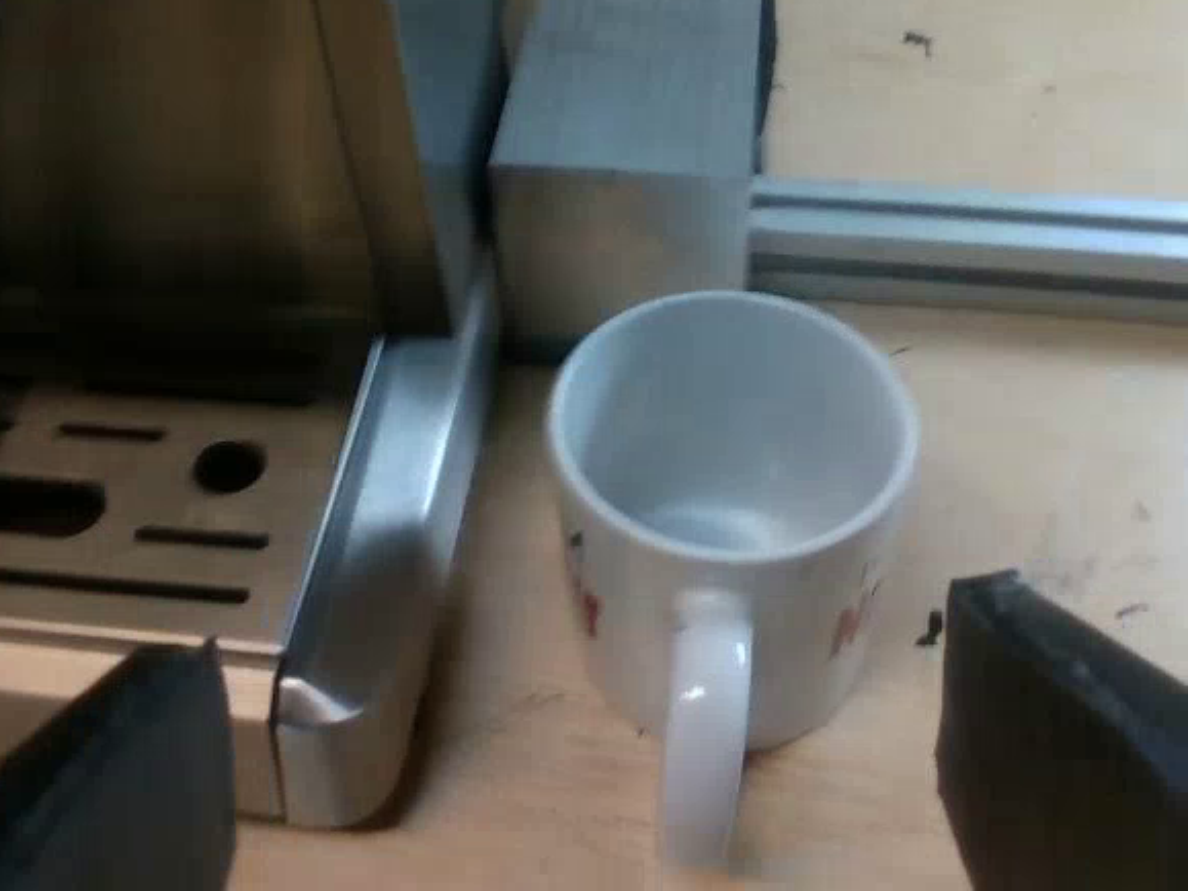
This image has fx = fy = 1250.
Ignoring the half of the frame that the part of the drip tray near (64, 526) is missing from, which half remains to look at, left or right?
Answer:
Left.
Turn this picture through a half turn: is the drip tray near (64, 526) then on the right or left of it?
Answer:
Right.
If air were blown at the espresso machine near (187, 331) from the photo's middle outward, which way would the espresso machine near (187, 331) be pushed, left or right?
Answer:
Left.
